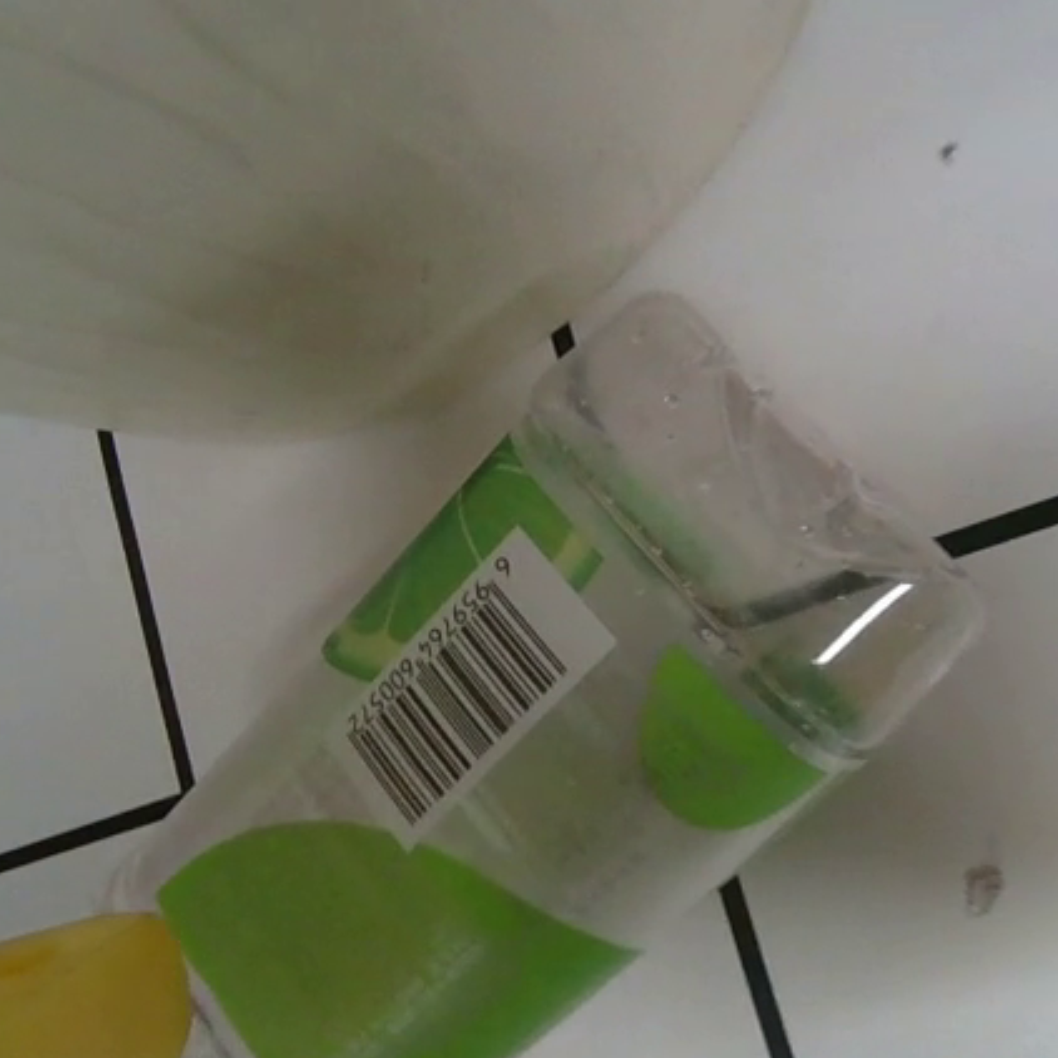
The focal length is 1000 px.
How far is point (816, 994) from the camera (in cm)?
15.1
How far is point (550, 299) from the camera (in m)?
0.155
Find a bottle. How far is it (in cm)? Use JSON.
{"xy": [665, 623], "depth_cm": 10.1}
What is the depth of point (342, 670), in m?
0.114
